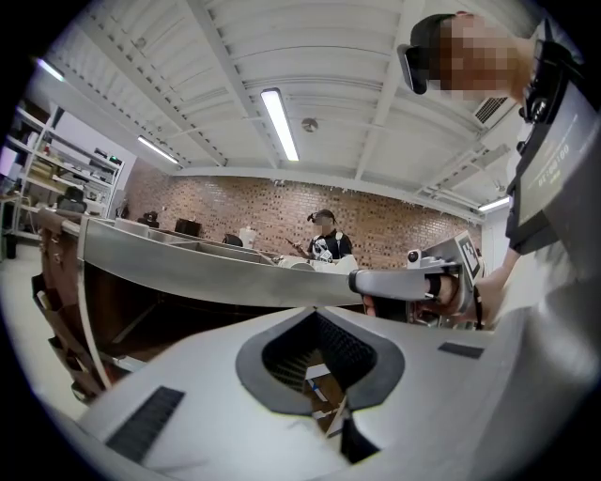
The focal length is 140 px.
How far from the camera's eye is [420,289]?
4.30 inches

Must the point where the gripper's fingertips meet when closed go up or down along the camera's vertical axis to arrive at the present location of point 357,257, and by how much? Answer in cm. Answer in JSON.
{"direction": "down", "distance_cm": 29.5}

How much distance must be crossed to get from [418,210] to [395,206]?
0.51m

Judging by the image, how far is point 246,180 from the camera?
106.13 inches

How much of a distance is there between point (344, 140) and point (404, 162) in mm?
1075

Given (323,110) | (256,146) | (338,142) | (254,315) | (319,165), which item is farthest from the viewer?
(319,165)

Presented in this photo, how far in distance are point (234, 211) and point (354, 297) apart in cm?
283.2

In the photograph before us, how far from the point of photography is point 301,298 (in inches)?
10.85

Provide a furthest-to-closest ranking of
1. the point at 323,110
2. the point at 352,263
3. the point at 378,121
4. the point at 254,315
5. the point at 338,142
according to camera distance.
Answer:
1. the point at 338,142
2. the point at 323,110
3. the point at 378,121
4. the point at 254,315
5. the point at 352,263

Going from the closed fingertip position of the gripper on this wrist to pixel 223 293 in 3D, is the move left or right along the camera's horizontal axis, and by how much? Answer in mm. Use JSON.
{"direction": "left", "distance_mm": 150}

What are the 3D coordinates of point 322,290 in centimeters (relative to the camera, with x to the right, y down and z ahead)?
(3.4, 11.6, 29.8)

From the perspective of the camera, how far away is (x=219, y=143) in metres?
2.23

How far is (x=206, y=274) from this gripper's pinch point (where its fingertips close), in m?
0.19

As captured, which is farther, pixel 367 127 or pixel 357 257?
pixel 357 257

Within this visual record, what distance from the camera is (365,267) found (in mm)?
2313

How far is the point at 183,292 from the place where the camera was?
0.18 meters

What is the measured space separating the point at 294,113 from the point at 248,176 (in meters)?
1.61

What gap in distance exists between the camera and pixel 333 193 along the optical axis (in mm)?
2545

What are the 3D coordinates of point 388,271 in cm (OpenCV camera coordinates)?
(7.3, 3.1, 11.6)

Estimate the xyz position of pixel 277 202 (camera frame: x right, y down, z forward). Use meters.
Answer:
(-0.560, -0.665, 2.589)

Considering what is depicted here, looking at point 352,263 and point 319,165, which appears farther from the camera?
point 319,165

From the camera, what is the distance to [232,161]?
279.5cm

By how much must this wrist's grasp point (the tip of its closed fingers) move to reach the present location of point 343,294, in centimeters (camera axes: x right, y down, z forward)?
(8.0, 8.6, 21.7)

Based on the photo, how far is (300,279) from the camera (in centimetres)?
27.2

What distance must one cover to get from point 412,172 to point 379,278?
2920 mm

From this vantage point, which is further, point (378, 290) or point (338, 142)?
point (338, 142)

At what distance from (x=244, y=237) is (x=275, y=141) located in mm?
1706
